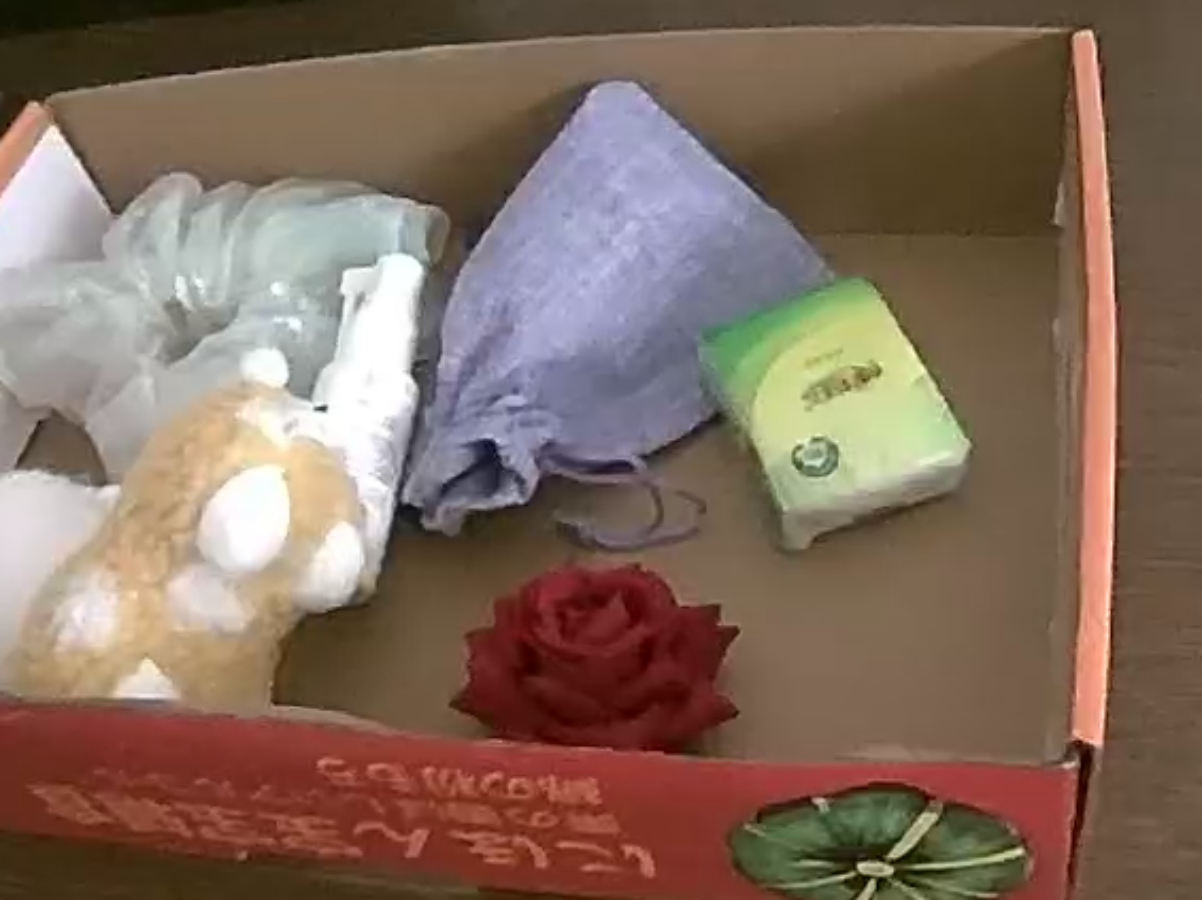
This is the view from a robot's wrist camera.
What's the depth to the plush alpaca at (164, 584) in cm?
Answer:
35.1
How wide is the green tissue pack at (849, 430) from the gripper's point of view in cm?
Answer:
5.0
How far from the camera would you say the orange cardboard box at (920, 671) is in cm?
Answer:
37.0
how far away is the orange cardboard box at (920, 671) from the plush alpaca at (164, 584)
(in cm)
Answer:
17.6
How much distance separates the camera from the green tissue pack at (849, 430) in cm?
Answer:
39.0
